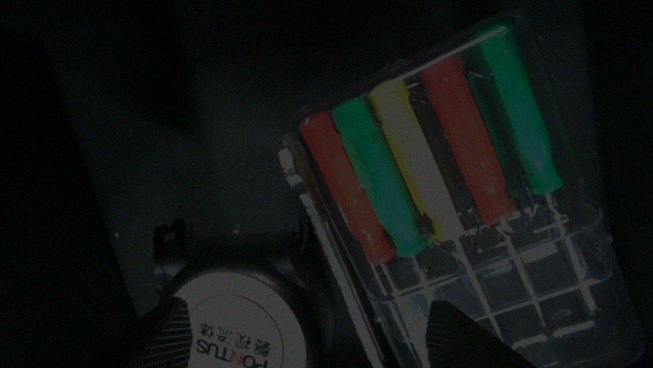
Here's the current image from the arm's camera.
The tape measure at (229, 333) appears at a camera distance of 0.107 m.
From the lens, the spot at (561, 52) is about 0.118 m away.
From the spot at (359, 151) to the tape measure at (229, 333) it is 0.061 m.
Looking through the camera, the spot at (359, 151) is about 0.108 m away.
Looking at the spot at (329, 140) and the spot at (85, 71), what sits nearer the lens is the spot at (329, 140).
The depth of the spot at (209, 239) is 0.134 m.
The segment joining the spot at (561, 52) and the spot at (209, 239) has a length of 0.126 m.
